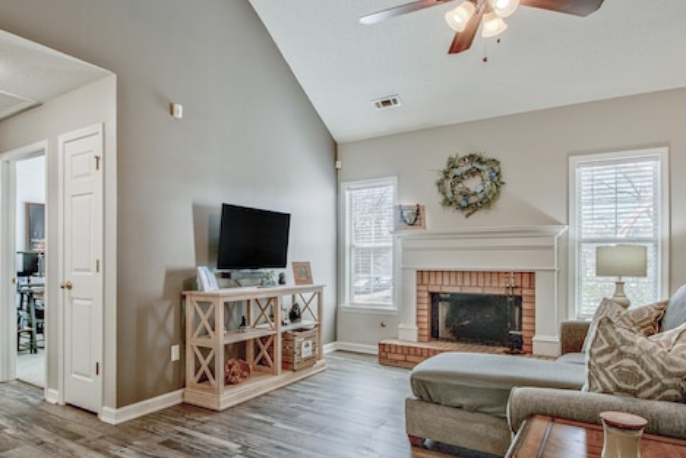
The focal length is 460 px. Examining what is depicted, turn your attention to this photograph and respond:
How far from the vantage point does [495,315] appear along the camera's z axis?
520 cm

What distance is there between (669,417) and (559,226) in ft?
11.2

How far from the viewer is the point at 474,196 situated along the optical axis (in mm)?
5299

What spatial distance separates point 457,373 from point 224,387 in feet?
6.23

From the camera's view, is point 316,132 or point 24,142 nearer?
point 24,142

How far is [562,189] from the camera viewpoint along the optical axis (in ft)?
16.3

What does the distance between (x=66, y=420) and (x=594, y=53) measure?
527 cm

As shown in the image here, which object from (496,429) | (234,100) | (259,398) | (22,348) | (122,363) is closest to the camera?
(496,429)

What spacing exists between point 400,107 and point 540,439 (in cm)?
431

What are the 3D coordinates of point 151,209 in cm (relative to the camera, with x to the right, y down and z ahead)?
(-150, -15, 346)

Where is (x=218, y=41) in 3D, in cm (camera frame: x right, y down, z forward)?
(-116, -172, 427)

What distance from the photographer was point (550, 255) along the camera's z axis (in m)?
4.87

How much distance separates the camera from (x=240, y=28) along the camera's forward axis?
455cm

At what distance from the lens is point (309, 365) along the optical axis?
465cm

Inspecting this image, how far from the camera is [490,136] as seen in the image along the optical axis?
5326 millimetres

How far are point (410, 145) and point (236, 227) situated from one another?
8.52ft

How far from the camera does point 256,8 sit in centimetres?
471

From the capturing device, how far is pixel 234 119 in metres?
4.44

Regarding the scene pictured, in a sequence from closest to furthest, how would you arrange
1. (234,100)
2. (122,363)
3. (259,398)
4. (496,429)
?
1. (496,429)
2. (122,363)
3. (259,398)
4. (234,100)

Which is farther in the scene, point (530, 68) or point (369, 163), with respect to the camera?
point (369, 163)

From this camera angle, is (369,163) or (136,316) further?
(369,163)

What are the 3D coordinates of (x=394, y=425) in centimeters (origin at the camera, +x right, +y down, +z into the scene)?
(36, 140, 323)

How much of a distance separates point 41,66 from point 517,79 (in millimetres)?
4152
